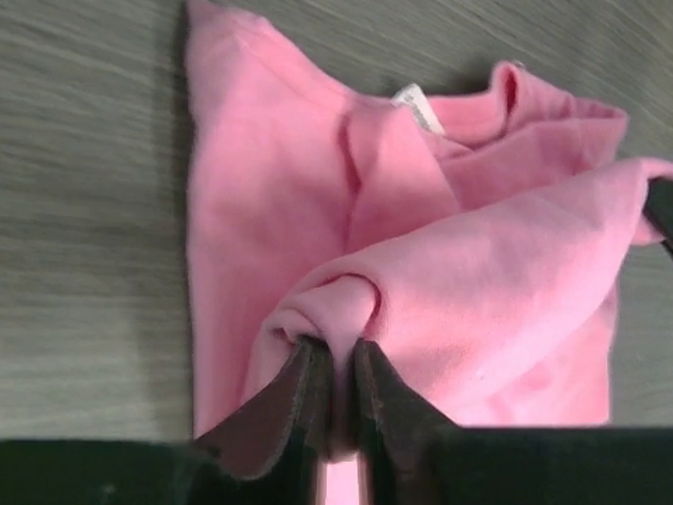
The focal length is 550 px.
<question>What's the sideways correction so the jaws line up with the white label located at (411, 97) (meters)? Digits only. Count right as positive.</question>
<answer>0.029</answer>
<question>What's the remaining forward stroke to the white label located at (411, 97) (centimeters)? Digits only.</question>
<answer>12.3</answer>
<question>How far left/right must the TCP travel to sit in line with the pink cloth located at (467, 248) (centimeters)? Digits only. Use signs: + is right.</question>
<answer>4.2</answer>
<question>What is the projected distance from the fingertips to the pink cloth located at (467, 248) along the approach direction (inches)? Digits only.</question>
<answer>1.6</answer>
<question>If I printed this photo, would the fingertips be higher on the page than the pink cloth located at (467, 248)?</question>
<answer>no</answer>
